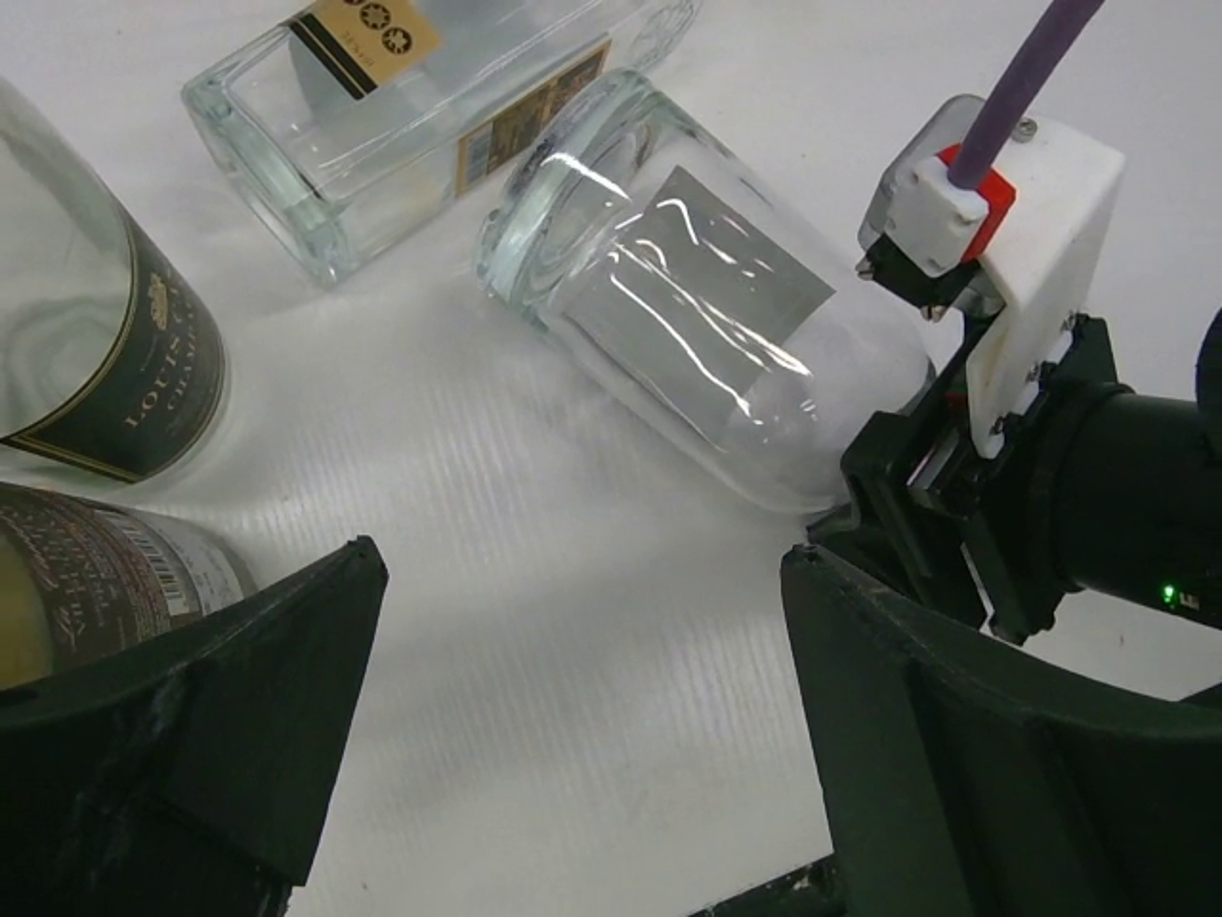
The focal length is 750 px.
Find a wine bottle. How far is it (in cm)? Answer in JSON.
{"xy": [111, 354], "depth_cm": 17.1}
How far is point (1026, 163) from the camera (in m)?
0.167
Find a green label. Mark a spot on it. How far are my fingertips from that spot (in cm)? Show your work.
Where the fingertips would meet: at (583, 562), depth ≈ 14.9 cm
Green label: at (146, 405), depth ≈ 19.8 cm
Forward = object depth - fingertip depth = 19.8 - 14.9 = 4.9 cm
Right of the fingertips ≈ -12.0 cm
Down from the fingertips ≈ -3.5 cm
Total distance = √(forward² + right² + down²) = √(4.9² + (-12.0)² + (-3.5)²) = 13.4 cm
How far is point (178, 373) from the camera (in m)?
0.209
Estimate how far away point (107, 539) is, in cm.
15.3
